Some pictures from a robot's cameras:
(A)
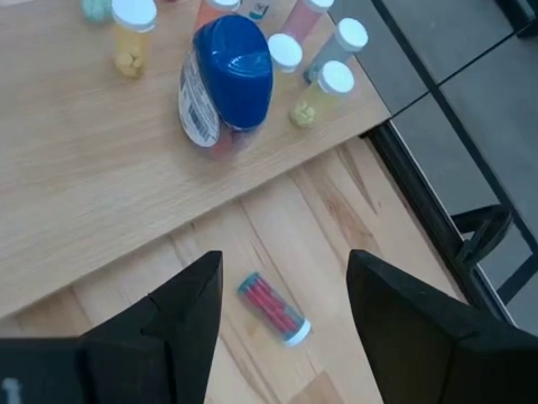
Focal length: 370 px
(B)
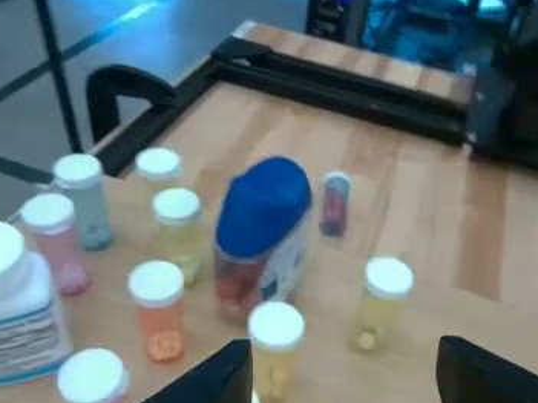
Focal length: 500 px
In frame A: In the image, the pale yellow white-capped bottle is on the left.
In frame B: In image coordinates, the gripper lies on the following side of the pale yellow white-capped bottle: left.
